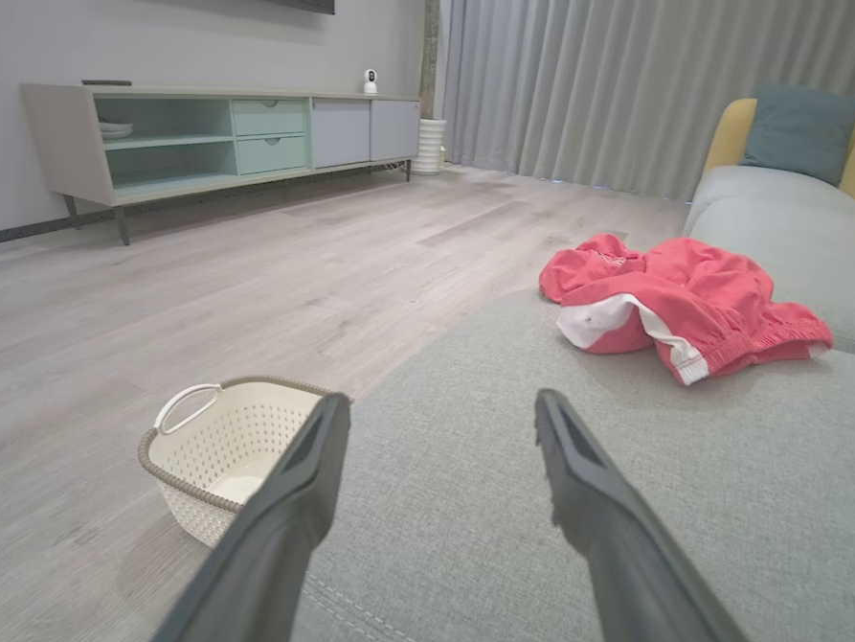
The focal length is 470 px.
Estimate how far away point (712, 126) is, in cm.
316.9
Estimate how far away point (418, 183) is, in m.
3.150
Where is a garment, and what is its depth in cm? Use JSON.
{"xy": [687, 301], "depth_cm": 33.9}
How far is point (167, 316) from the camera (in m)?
1.228
